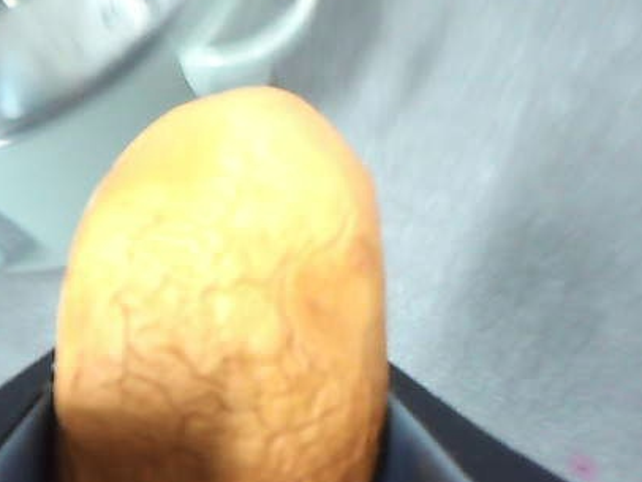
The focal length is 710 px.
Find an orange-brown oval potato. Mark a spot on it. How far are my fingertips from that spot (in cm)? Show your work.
Where the fingertips would meet: at (222, 362), depth ≈ 13.4 cm
Orange-brown oval potato: at (222, 337), depth ≈ 8.7 cm
Ahead = object depth − fingertip depth = 8.7 − 13.4 = -4.7 cm
Right of the fingertips ≈ 0.0 cm
Down from the fingertips ≈ -1.2 cm
Total distance = √(ahead² + right² + down²) = √((-4.7)² + 0.0² + (-1.2)²) = 4.9 cm
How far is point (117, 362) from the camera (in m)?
0.089
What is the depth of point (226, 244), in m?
0.090
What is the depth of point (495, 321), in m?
0.333
